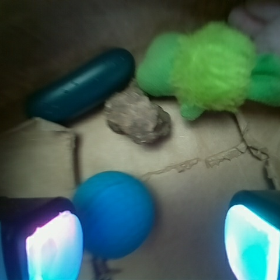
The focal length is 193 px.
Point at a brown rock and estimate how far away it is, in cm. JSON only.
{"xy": [139, 114], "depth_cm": 9.6}
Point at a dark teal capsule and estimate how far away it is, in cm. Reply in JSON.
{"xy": [83, 84], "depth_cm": 10.6}
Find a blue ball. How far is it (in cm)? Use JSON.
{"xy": [114, 214], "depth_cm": 8.1}
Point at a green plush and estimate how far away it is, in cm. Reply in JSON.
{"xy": [216, 67], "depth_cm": 7.8}
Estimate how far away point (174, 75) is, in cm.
9.1
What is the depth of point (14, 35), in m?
0.093
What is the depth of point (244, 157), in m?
0.112
